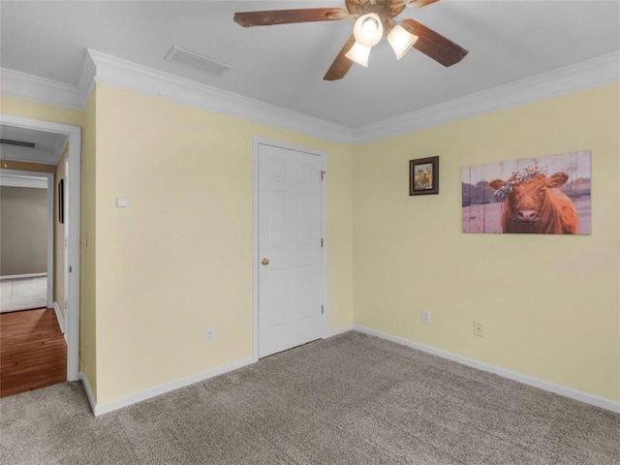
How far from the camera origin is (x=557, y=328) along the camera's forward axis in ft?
8.34

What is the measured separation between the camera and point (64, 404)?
7.92ft

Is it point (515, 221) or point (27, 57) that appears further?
point (515, 221)

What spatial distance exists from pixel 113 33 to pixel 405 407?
3.06 metres

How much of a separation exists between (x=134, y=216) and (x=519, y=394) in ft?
10.4

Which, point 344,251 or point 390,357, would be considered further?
point 344,251

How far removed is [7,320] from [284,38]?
542 centimetres

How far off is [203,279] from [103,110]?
1.43 m

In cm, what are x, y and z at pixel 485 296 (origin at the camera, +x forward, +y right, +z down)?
(293, 154, 56)

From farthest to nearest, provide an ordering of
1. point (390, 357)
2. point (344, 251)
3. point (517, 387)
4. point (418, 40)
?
1. point (344, 251)
2. point (390, 357)
3. point (517, 387)
4. point (418, 40)

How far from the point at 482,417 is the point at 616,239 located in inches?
59.5

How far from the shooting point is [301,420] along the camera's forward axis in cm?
220

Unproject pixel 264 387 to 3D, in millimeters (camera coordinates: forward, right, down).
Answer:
(2648, -357, 1224)

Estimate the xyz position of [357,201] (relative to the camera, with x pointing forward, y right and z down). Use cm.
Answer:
(403, 58, -37)

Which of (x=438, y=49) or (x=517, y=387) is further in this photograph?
(x=517, y=387)

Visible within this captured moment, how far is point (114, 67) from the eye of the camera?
2.30 m

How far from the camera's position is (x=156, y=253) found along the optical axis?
8.37 feet

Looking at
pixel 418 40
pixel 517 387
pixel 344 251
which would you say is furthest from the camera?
pixel 344 251

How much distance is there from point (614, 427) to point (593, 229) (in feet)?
4.21

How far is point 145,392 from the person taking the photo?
247 cm

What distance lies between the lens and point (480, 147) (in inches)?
116

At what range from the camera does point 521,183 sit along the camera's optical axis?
2684mm

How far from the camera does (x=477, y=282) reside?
2980 millimetres
